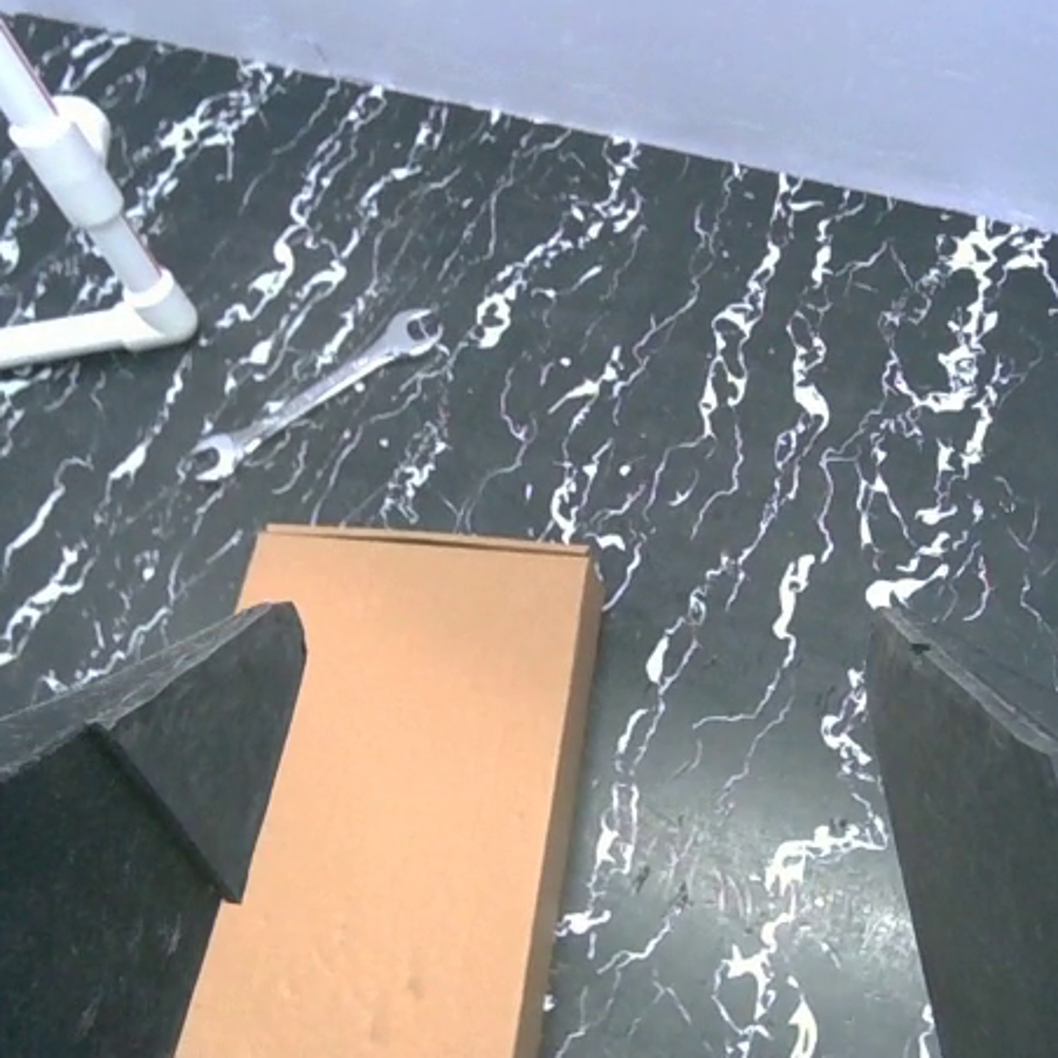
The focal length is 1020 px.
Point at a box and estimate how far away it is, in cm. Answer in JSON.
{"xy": [382, 942], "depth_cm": 44.9}
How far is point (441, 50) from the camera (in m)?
0.75
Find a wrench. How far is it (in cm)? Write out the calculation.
Position in the image: (410, 338)
Edges: (208, 460), (431, 321)
Size in the image = √((431 - 208)² + (460 - 321)²) = 263 px
Physical size ≈ 16.9 cm
Distance from the camera = focal length × physical size / size in the image = 1020 × 16.9 / 263 = 65.5 cm
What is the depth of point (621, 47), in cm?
68.3
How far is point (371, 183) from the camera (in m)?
0.75
